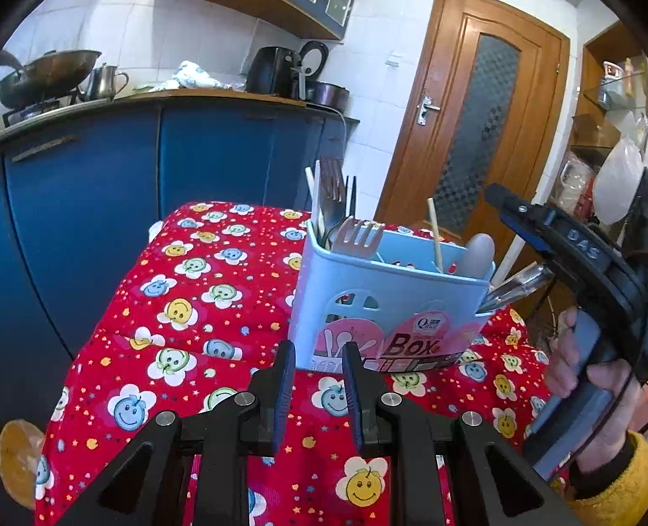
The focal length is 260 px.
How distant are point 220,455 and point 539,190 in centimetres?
171.3

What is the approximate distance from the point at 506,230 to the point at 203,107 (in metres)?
1.588

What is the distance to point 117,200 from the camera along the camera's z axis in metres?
0.446

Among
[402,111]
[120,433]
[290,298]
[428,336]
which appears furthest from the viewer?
[402,111]

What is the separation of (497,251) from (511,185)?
1.371ft

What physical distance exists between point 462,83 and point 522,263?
1060 mm

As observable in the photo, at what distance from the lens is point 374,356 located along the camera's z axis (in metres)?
0.205

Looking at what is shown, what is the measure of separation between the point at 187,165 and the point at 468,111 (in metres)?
1.398

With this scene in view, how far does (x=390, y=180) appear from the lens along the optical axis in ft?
4.910

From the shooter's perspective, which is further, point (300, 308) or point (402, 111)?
point (402, 111)

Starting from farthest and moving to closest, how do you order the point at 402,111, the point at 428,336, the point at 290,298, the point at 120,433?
1. the point at 402,111
2. the point at 290,298
3. the point at 428,336
4. the point at 120,433

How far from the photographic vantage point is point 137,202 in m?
0.502

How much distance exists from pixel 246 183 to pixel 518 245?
1463 mm

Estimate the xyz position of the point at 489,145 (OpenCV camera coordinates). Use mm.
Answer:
(919, -676, 1161)

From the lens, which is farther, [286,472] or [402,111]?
[402,111]

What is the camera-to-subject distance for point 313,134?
1115 mm

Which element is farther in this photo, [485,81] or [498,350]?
[485,81]

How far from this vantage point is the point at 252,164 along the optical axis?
2.793 feet

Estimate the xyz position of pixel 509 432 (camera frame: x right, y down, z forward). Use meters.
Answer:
(0.184, 0.162, 0.170)

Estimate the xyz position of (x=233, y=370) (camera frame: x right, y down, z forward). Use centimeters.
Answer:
(-7.2, 8.5, 18.9)

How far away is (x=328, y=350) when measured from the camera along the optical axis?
196 mm

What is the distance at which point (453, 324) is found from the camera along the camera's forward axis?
204 mm

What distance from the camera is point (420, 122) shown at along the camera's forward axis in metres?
1.271
